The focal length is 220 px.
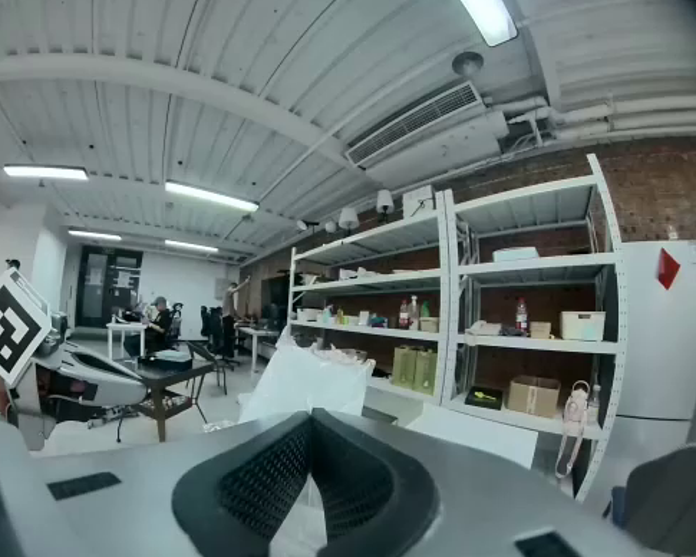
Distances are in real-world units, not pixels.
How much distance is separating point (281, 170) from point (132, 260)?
538.5 centimetres

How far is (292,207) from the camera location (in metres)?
3.53

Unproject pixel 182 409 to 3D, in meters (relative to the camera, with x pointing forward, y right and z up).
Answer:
(1.141, -1.212, -0.970)

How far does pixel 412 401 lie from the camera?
0.65 m

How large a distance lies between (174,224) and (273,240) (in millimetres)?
2296

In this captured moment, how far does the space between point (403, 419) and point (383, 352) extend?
185.1cm

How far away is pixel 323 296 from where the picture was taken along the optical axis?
3160mm

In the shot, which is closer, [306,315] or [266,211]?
[306,315]

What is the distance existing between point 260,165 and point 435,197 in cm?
205.6

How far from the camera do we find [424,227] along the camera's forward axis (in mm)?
1774

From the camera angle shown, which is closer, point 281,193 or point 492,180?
point 492,180

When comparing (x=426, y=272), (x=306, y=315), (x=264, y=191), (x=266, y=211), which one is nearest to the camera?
(x=426, y=272)

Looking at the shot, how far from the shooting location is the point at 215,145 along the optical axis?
1.99 meters

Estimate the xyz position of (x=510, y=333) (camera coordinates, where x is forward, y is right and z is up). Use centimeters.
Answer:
(115.9, 98.6, -30.0)

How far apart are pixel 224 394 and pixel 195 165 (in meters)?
2.97

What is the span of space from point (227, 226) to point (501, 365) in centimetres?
497.4

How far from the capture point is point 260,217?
146.89 inches

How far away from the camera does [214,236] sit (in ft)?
15.14

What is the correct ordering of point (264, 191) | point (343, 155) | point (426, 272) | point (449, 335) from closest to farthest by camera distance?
point (449, 335)
point (426, 272)
point (343, 155)
point (264, 191)

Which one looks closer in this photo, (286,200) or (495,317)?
(495,317)

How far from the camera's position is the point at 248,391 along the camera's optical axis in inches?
95.66

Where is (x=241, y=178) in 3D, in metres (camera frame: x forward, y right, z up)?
(2.643, -1.396, 1.408)

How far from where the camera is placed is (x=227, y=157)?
2.20 m
